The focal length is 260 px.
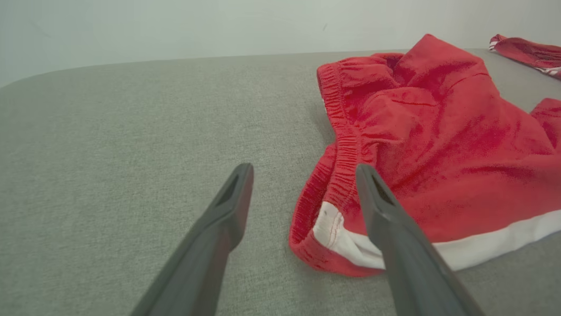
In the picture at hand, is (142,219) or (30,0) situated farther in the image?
(30,0)

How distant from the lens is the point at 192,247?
7.1cm

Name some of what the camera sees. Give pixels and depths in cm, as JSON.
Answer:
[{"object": "garment", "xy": [459, 148], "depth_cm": 19.6}]

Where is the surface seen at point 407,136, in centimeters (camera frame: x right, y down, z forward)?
(9.4, -1.6, 18.2)

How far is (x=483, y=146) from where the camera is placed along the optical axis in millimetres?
199

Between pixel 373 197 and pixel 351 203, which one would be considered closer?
pixel 373 197

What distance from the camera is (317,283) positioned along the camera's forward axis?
5.78 inches

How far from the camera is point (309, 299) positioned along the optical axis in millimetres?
140

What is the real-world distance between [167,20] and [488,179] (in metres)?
0.61

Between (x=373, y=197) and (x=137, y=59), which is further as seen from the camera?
(x=137, y=59)

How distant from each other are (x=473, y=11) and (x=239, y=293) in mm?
893

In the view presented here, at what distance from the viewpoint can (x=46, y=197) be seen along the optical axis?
7.45 inches

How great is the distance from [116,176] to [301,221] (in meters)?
0.15

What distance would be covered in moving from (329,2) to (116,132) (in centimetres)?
53.9

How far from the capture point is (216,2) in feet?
1.76

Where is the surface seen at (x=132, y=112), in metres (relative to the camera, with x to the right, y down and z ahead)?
(-0.154, -0.047, 0.271)

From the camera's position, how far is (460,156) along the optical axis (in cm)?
19.5

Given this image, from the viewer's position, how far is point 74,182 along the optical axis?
0.20 metres
